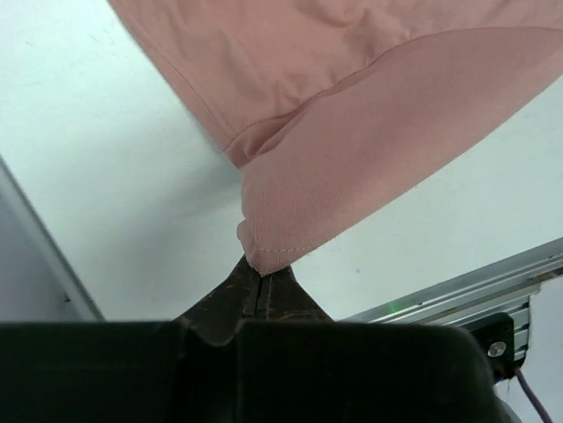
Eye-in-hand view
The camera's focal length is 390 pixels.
What depth does the camera see point (508, 64) at, in cm?
27.3
For the log: distance between point (444, 16) and point (218, 77), in cm?
16.1
Is point (178, 291) or point (218, 77) the nearer one?
point (218, 77)
From where this photo was taken, how far away is point (61, 257), in cm?
29.3
